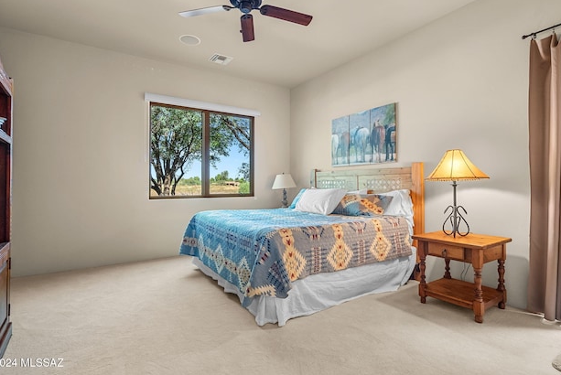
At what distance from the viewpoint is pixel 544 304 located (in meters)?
2.35

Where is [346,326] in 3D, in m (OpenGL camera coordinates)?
(0.49, -1.02, -2.21)

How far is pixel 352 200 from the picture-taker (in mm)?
3390

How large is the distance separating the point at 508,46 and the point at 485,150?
3.00 ft

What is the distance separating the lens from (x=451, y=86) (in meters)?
3.04

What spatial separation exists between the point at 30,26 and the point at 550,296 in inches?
217

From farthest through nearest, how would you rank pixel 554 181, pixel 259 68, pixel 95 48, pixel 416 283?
pixel 259 68, pixel 95 48, pixel 416 283, pixel 554 181

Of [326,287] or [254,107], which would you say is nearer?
[326,287]

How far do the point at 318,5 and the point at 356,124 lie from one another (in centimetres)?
164

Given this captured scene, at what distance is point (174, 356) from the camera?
6.00 ft

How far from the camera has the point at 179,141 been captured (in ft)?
14.7

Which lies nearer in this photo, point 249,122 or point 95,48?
point 95,48

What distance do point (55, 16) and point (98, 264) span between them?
286 cm

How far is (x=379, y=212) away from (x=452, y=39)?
6.26 feet

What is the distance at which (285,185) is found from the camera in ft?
16.0

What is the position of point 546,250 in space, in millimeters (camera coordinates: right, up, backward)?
(2067, -486, -2347)

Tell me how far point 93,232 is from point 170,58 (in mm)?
2535

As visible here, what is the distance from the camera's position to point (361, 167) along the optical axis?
4.06 meters

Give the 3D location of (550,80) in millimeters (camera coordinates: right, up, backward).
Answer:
(2083, 824, -2321)

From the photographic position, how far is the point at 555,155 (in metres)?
2.25

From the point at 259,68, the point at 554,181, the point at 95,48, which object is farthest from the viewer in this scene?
the point at 259,68

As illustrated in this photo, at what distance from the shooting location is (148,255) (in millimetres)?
4117

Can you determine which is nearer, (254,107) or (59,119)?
(59,119)
